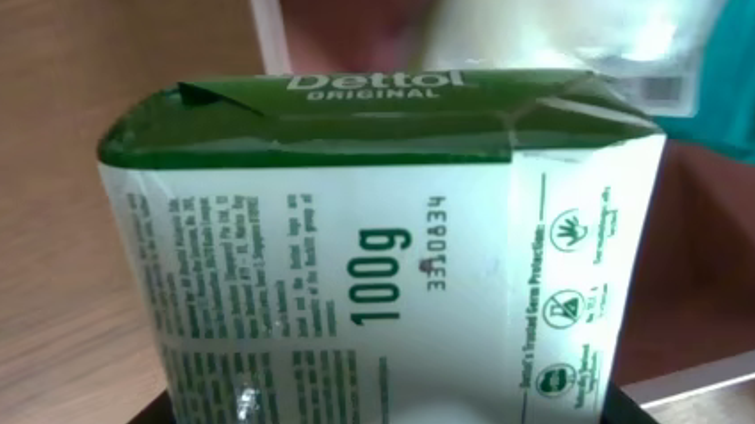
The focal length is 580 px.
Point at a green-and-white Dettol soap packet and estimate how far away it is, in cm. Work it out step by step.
Pixel: (380, 221)
Edge pixels: (139, 283), (627, 283)
Size in pixels = 627 - 139 = 488 px
True size: about 5.1 cm
Depth = focal length * true size / size in pixels = 580 * 5.1 / 488 = 6.1 cm
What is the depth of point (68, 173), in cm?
25.8
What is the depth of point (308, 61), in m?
0.263
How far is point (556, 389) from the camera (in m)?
0.066
